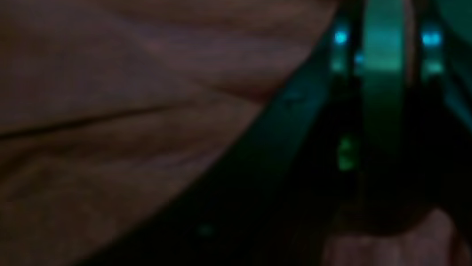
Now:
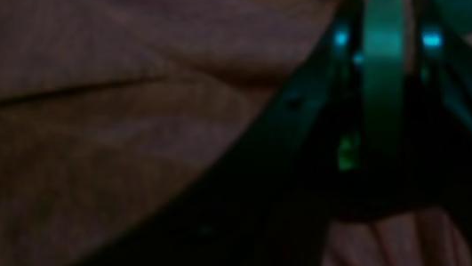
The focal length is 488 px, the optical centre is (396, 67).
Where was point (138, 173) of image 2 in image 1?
out of view
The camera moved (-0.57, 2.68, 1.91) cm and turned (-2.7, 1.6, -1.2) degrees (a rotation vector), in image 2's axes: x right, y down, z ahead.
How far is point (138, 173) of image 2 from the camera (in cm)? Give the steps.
Same point in image 1: out of view, so can't triangulate
Estimated depth ≈ 12.7 cm
